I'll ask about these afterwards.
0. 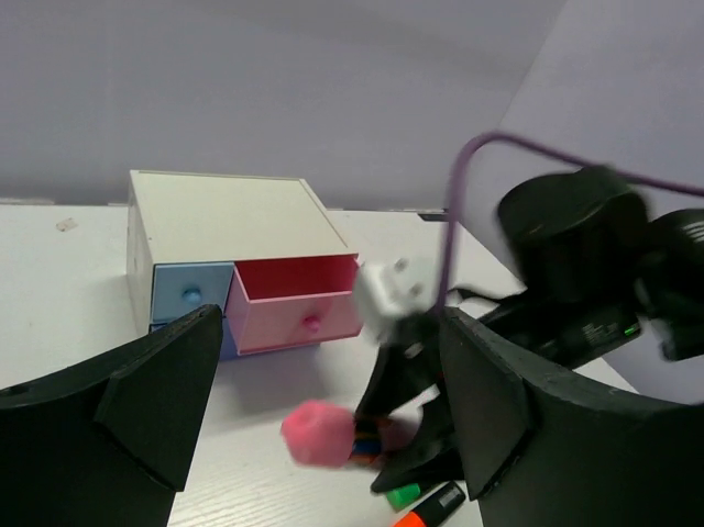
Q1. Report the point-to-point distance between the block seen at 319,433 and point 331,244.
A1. 10.5 in

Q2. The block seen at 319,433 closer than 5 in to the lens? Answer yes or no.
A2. no

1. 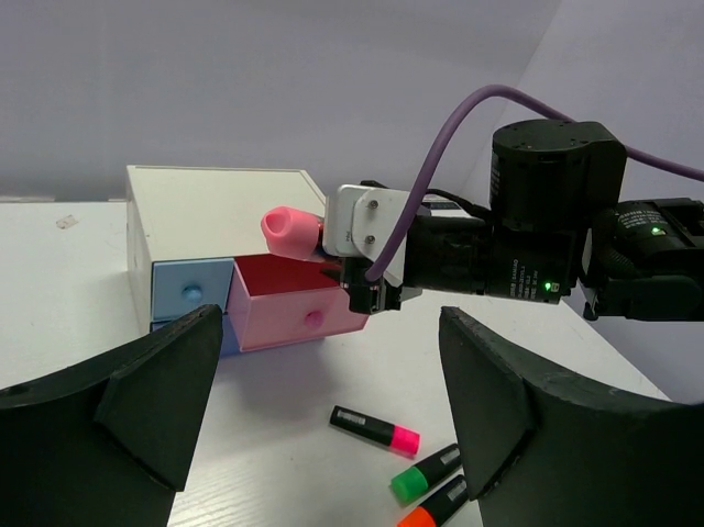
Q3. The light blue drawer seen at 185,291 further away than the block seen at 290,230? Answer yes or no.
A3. yes

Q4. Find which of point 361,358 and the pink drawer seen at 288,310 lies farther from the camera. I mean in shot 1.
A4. point 361,358

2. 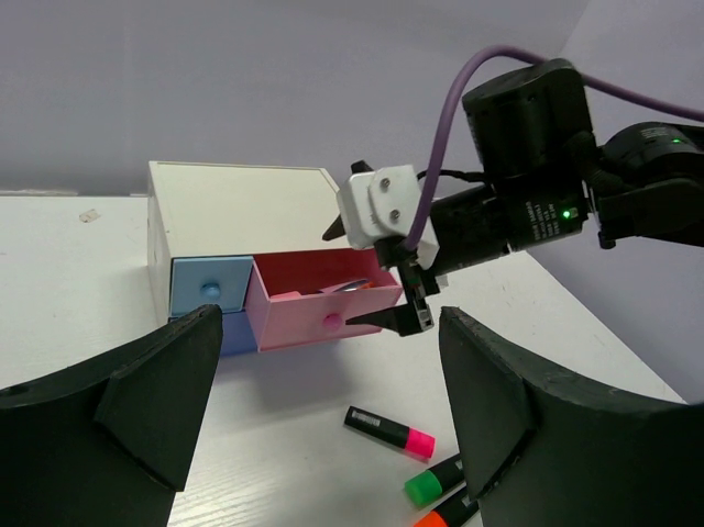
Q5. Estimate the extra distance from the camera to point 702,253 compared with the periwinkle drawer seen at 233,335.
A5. 8.3 in

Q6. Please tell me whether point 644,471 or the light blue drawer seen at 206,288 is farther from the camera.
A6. the light blue drawer seen at 206,288

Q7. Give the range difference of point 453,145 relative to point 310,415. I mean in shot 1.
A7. 19.9 in

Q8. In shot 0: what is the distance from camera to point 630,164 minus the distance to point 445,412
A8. 21.7 in

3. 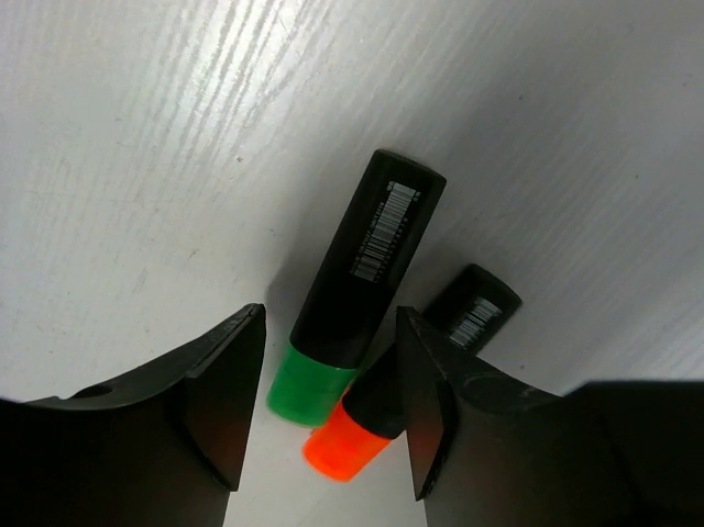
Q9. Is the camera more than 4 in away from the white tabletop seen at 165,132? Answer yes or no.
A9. yes

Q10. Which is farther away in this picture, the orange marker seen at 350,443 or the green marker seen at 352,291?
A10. the orange marker

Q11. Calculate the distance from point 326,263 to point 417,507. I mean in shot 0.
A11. 11.0 in

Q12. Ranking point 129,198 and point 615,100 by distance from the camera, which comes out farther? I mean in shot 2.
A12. point 615,100

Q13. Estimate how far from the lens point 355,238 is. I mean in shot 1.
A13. 9.7 in

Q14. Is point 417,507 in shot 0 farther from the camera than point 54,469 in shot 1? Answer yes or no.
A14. yes

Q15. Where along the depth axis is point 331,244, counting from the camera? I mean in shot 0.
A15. 20.2 in

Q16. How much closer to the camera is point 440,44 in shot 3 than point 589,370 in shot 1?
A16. 23.3 in

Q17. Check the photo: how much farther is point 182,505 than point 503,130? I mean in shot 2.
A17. 4.3 in

